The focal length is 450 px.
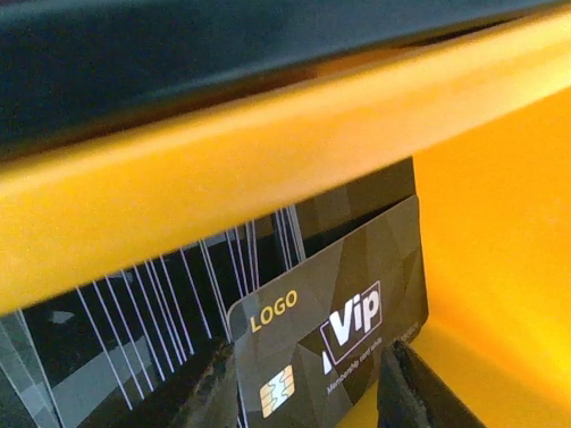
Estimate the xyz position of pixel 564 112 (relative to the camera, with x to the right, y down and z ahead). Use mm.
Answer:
(75, -27, 114)

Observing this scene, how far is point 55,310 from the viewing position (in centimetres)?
11.2

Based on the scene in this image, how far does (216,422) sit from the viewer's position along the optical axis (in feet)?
0.26

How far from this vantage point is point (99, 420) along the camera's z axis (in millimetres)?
124

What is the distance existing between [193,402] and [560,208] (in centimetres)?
11.7

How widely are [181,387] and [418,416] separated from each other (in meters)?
0.04

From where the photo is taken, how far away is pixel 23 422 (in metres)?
0.12

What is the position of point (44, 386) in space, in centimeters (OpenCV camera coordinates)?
(-6.1, 4.4, 11.6)

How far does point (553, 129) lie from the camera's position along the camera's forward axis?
11.9 cm

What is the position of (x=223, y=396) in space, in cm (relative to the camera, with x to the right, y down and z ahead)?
(-1.2, 3.4, 8.4)

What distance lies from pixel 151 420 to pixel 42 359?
2.75 inches

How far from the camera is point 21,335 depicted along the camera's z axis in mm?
111

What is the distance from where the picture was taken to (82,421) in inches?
4.81

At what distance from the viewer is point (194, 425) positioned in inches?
2.57

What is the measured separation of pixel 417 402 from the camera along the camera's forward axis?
67 millimetres
